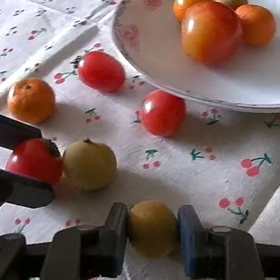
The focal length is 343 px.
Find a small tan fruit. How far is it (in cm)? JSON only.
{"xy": [153, 228], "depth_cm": 13.8}
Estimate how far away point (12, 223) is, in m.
0.179
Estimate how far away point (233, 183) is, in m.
0.179
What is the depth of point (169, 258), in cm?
15.8
